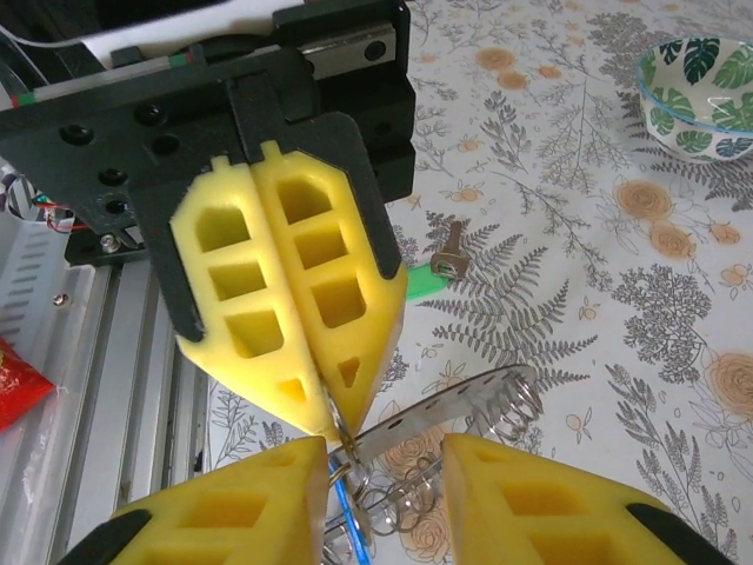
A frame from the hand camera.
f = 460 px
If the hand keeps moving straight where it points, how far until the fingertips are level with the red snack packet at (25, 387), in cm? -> 14.4 cm.
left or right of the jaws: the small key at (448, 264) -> Right.
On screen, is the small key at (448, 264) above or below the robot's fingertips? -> Above.
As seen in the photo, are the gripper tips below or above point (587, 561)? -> Above.
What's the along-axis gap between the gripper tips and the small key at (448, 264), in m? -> 0.220 m.
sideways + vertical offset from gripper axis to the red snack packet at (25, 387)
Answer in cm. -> Left by 20.5 cm and down by 9.5 cm.
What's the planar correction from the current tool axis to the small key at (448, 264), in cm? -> Right by 4.7 cm and down by 5.0 cm.
